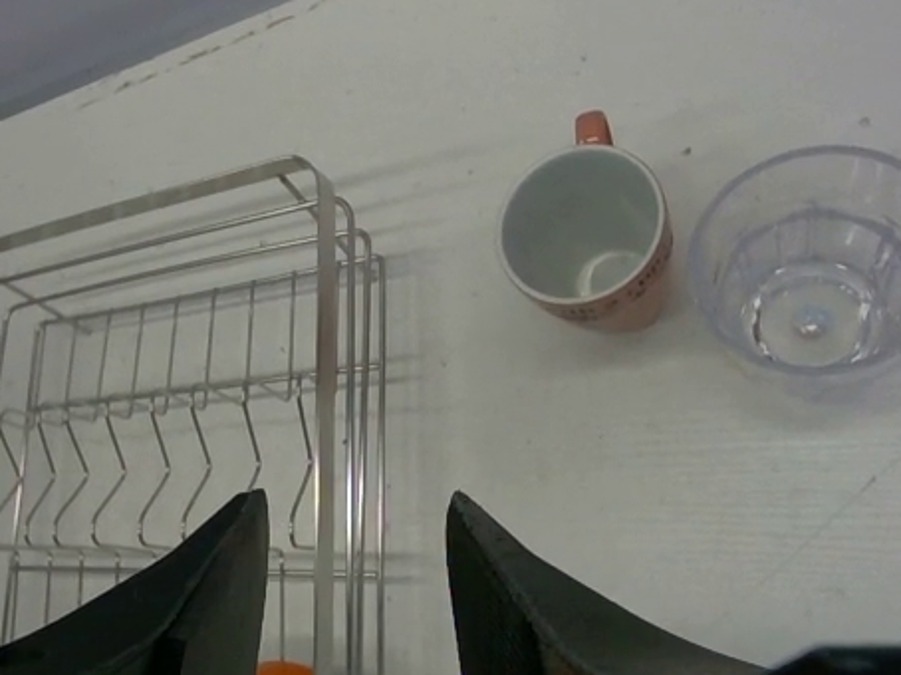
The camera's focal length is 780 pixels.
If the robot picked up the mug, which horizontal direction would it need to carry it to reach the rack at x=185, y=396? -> left
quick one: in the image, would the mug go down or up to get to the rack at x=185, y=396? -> down
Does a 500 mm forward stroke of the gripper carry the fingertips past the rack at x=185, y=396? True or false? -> true
